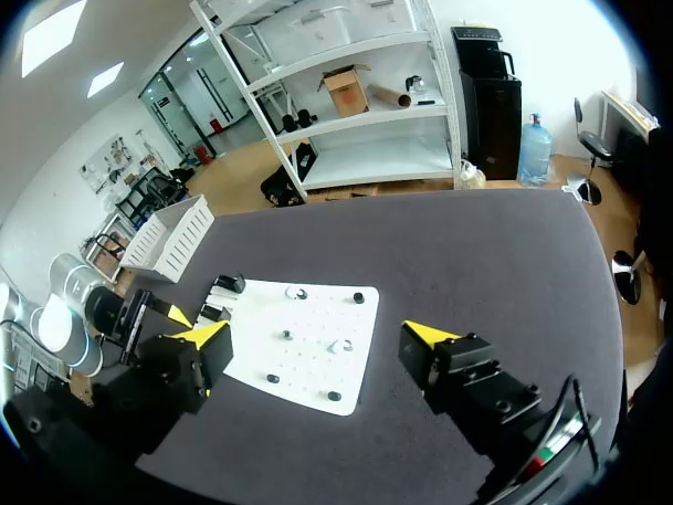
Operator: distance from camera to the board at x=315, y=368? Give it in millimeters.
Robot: 246 mm
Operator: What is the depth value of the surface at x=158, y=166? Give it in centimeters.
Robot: 355.4 cm
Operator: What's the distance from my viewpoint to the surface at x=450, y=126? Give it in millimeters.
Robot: 1037 mm
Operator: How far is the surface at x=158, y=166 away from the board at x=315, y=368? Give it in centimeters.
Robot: 527.1 cm
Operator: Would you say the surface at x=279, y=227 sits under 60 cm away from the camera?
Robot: yes
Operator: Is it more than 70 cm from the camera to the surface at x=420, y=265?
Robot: no
